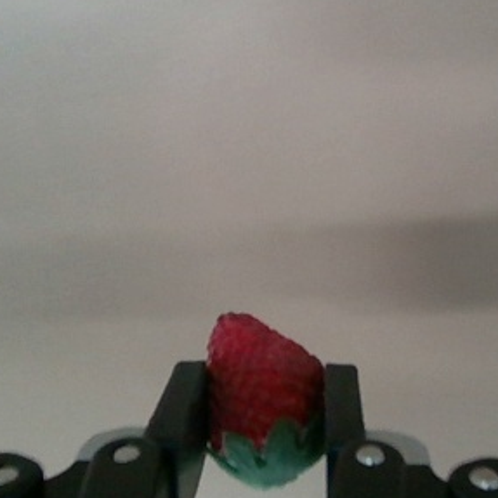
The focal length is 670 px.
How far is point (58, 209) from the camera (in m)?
0.259
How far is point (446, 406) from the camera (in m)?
0.269
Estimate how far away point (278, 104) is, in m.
0.235
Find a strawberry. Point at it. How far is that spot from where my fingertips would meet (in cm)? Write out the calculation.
Where the fingertips would meet: pixel (269, 405), depth ≈ 16.4 cm
Strawberry: pixel (264, 379), depth ≈ 15.1 cm
Ahead = object depth - fingertip depth = 15.1 - 16.4 = -1.3 cm
Right of the fingertips ≈ 0.0 cm
Down from the fingertips ≈ -1.1 cm
Straight-line distance = sqrt(ahead^2 + right^2 + down^2) = sqrt((-1.3)^2 + 0.0^2 + (-1.1)^2) = 1.7 cm
